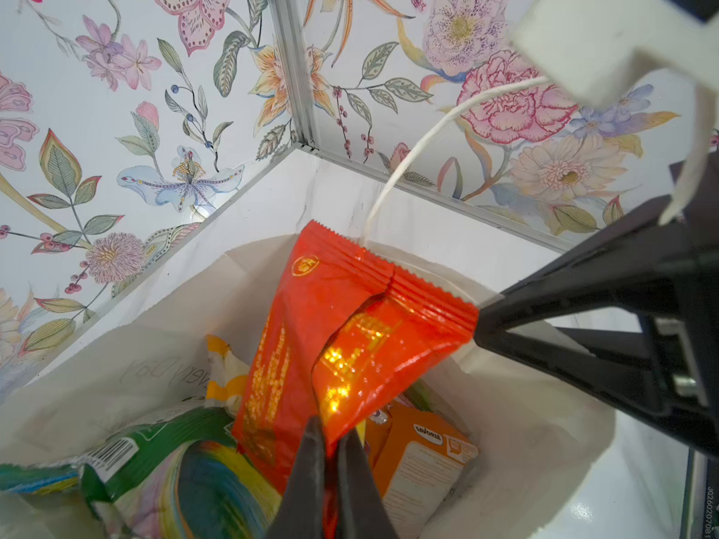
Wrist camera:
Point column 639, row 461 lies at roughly thirty-four centimetres from the camera.
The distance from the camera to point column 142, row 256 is fifty-two centimetres.
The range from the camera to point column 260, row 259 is seventeen centimetres.
